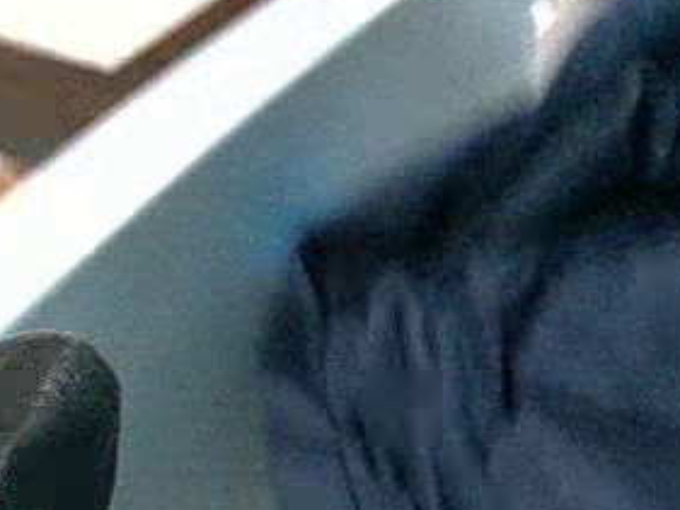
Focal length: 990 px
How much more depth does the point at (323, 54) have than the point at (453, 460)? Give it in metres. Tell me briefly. 0.113 m behind.
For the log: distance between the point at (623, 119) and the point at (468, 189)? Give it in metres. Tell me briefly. Around 0.044 m.
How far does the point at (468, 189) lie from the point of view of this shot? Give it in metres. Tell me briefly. Maybe 0.267 m.
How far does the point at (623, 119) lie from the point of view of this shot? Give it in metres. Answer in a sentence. Its depth is about 0.250 m.
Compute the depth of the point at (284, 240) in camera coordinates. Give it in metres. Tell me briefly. Depth: 0.325 m.
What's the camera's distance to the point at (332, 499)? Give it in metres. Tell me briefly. 0.225 m, roughly.
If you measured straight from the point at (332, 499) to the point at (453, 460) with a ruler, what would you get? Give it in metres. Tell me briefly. 0.030 m or so.
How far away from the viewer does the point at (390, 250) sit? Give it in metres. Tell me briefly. 0.269 m from the camera.
